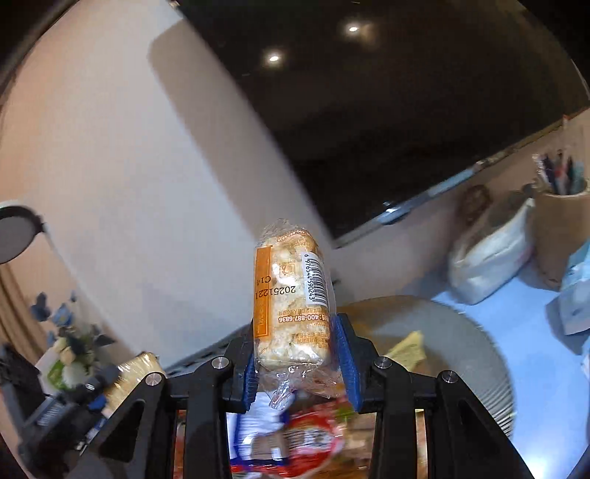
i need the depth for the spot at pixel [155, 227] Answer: 29.3 cm.
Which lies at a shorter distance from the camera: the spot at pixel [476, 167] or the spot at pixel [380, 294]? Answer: The spot at pixel [476, 167].
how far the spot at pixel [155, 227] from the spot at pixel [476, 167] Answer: 42.5 cm.
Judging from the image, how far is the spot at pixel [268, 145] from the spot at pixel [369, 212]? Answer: 15.9 cm.
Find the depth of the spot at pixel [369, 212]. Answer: 18.6 cm.
